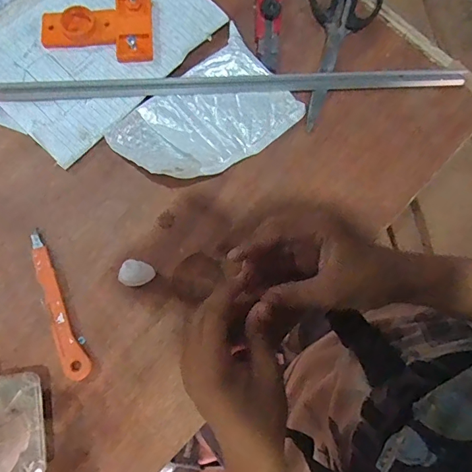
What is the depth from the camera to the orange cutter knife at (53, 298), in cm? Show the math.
Edge pixels: (29, 235), (84, 378)
True size parallel to the image plane ≈ 14.2 cm
Size in the image = √((84 − 29)² + (378 − 235)²) = 153 px
Focal length ≈ 430 px
Depth = focal length × true size / size in the image = 430 × 14.2 / 153 = 39.9 cm
